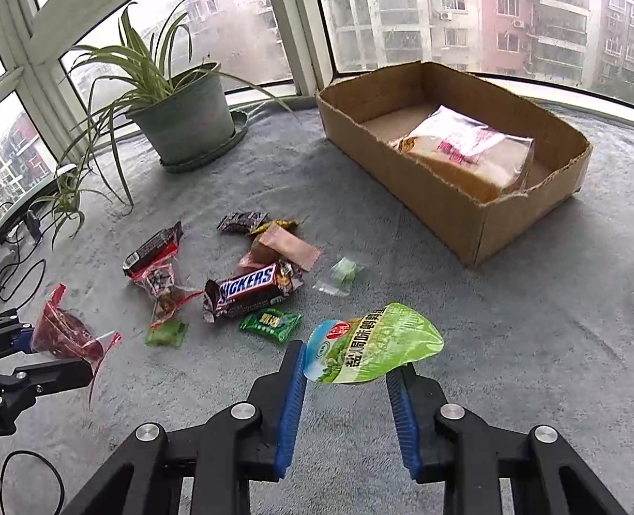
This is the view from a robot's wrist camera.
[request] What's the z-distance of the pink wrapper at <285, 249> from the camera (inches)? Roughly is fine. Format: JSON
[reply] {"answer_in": 10}
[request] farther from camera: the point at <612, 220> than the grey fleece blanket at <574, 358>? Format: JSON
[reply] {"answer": true}
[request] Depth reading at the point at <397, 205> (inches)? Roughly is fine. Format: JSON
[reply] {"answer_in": 11}
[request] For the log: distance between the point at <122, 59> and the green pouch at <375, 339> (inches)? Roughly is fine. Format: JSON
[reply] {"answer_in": 16}
